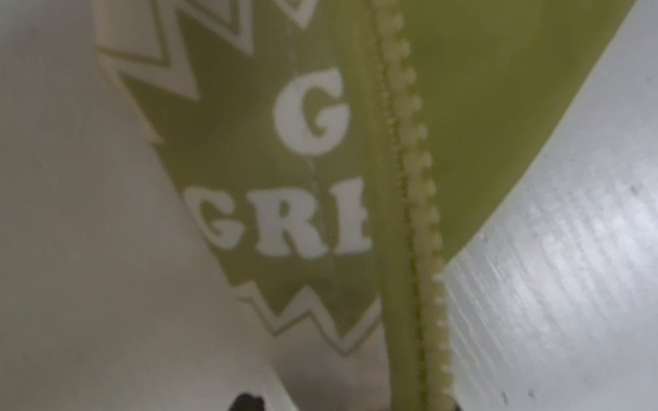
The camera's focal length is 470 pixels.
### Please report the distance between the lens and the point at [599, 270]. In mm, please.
115 mm.

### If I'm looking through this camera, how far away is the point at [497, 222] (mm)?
117 mm.

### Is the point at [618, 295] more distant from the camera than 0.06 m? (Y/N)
Y.

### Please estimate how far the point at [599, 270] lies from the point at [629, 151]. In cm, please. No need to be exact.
3 cm.

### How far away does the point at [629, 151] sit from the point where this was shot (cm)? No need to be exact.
11 cm.

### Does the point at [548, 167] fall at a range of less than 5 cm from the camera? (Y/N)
N.

